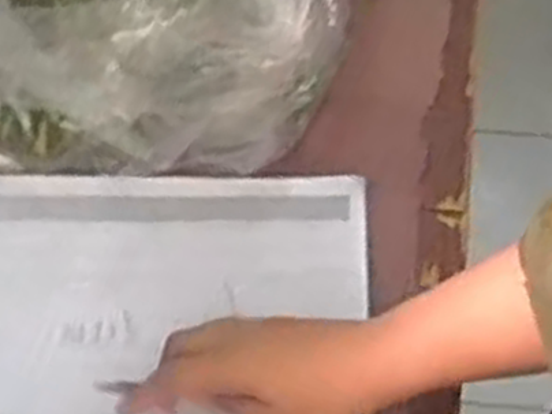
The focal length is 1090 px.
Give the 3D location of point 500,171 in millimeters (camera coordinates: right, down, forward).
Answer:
(325, -51, 1569)

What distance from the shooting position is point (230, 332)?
0.632 metres

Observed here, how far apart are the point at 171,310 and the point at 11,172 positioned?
0.461ft

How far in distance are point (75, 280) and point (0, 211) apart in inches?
2.74

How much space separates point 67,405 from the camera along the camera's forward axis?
0.673 meters

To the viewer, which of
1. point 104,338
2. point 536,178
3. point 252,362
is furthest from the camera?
point 536,178

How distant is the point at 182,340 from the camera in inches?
25.00

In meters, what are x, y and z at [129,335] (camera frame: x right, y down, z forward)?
(-0.093, 0.082, 0.693)

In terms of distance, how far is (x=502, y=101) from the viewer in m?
1.562

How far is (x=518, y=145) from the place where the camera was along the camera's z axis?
156.3 cm

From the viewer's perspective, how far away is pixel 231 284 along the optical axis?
705 mm

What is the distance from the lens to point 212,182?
0.722 m

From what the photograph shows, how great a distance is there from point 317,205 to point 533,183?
2.985ft

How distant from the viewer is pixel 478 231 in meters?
1.565

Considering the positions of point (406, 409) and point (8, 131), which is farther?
point (8, 131)

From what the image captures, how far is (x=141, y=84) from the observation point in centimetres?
70.0

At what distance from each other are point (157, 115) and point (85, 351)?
6.17 inches

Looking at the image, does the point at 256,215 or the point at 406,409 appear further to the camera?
the point at 256,215

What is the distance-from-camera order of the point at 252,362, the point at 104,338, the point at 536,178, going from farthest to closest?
the point at 536,178, the point at 104,338, the point at 252,362

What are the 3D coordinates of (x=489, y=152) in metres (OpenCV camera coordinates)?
(0.308, -0.079, 1.568)

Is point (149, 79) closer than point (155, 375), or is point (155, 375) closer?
point (155, 375)

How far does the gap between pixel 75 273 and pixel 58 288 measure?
0.015 meters

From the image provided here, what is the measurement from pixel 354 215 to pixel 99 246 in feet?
0.553
